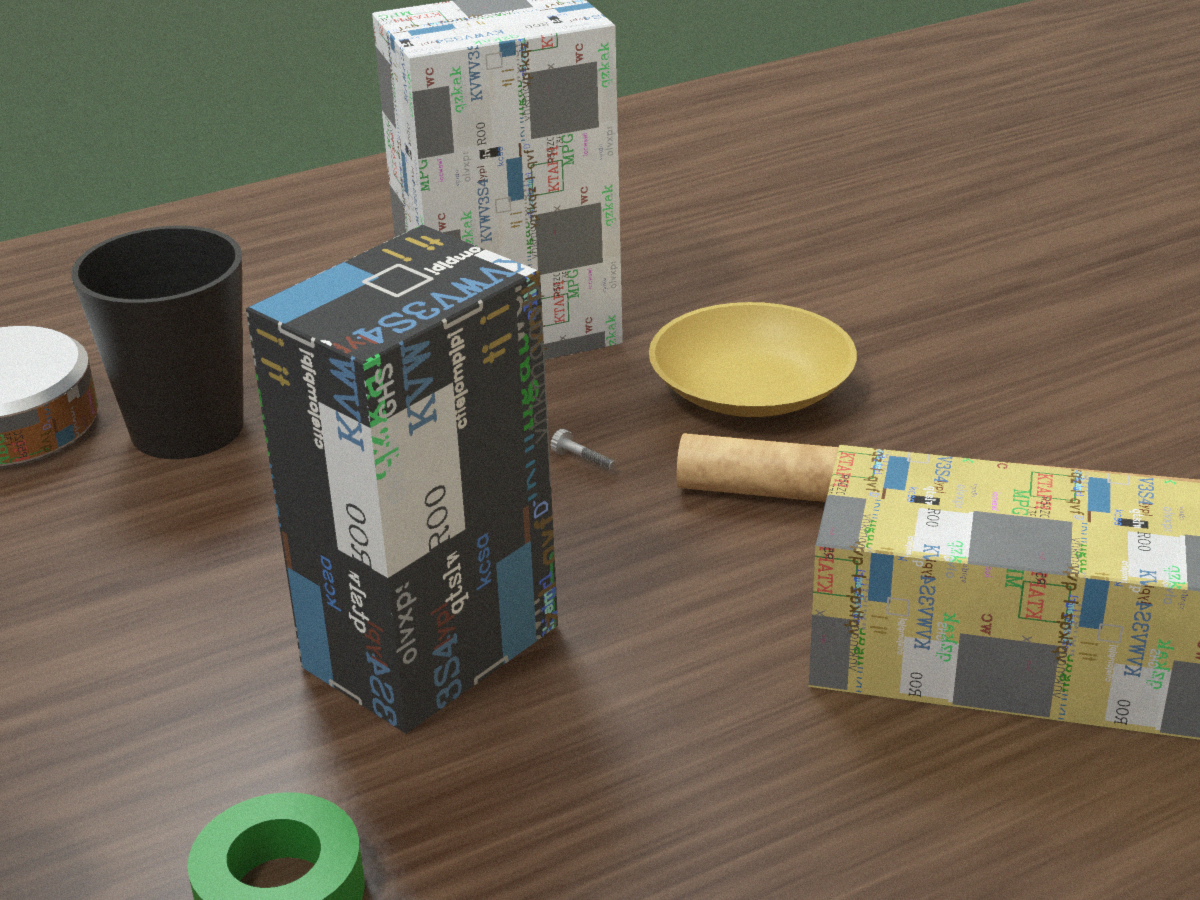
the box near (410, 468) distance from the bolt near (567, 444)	21.4 centimetres
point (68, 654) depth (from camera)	72.6 centimetres
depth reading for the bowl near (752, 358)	90.3 centimetres
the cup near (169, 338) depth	80.1 centimetres
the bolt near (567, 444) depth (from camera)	83.4 centimetres
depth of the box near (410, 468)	62.6 centimetres
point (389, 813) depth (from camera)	64.5 centimetres
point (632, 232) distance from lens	103.7 centimetres
